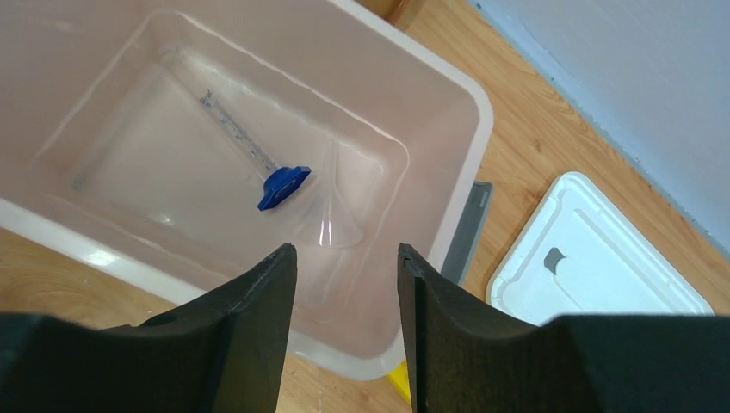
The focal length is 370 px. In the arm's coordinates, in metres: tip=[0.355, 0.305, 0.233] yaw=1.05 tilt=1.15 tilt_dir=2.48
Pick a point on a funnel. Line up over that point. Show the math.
Funnel: pixel (328, 228)
Spot straight below the gripper: (287, 280)
Error right in the image ≈ 0.036 m
Error up in the image ≈ 0.050 m
Image right, in the arm's axes = (cos(yaw), sin(yaw)) = (cos(1.05), sin(1.05)) = (0.498, 0.867)
Image up, in the arm's axes = (-sin(yaw), cos(yaw)) = (-0.867, 0.498)
Move = error right · image right + error up · image up = 0.036 · (0.498, 0.867) + 0.050 · (-0.867, 0.498) = (-0.025, 0.056) m
Goal = tip + move = (0.355, 0.305) + (-0.025, 0.056) = (0.330, 0.361) m
Length of the move = √((-0.025)² + 0.056²) = 0.061 m
Lined up before the move (within 0.02 m)? 0.061 ≥ 0.02, so no
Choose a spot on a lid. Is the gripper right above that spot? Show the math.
Lid: pixel (581, 266)
Spot straight below the gripper: (287, 280)
Error right in the image ≈ 0.346 m
Error up in the image ≈ 0.022 m
Image right, in the arm's axes = (cos(yaw), sin(yaw)) = (cos(1.05), sin(1.05)) = (0.498, 0.867)
Image up, in the arm's axes = (-sin(yaw), cos(yaw)) = (-0.867, 0.498)
Move = error right · image right + error up · image up = 0.346 · (0.498, 0.867) + 0.022 · (-0.867, 0.498) = (0.153, 0.311) m
Goal = tip + move = (0.355, 0.305) + (0.153, 0.311) = (0.508, 0.616) m
Length of the move = √(0.153² + 0.311²) = 0.347 m
Lined up (within 0.02 m)? 0.347 ≥ 0.02, so no
